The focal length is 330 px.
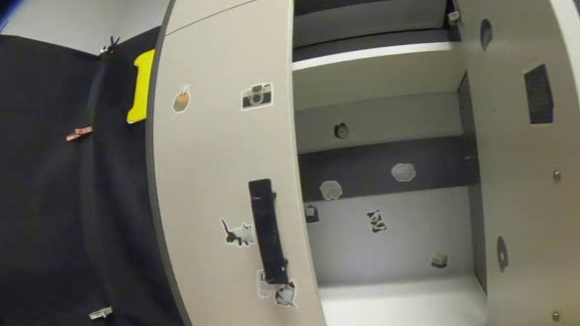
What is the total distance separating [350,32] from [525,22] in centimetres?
57.4

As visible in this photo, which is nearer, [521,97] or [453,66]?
[521,97]

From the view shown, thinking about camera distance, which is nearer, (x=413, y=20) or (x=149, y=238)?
(x=413, y=20)

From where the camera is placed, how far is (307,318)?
37.1 cm

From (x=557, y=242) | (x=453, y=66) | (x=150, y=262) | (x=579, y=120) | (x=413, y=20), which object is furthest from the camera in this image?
(x=150, y=262)

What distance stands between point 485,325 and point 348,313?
0.229 meters

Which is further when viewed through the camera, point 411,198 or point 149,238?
point 149,238

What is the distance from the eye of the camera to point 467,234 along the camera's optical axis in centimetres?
55.3

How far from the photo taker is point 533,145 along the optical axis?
0.516ft

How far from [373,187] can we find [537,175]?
48.8cm

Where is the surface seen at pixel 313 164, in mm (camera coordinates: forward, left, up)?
(693, -50, -4)

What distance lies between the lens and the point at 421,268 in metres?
0.583

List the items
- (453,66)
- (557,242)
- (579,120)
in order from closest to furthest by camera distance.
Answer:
(579,120)
(557,242)
(453,66)

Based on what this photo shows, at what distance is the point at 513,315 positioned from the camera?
19.9 centimetres

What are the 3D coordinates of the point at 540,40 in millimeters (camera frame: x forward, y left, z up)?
(127, -126, 88)

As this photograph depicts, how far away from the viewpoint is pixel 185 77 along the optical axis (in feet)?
1.567

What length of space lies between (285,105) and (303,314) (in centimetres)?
30.0

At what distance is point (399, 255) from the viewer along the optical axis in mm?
603

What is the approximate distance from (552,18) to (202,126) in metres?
0.425

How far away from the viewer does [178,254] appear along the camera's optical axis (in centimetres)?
45.8

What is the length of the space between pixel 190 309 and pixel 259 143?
308 millimetres

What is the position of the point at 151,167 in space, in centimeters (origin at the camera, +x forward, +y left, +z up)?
(48.4, 22.6, 0.3)

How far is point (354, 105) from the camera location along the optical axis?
2.209 ft
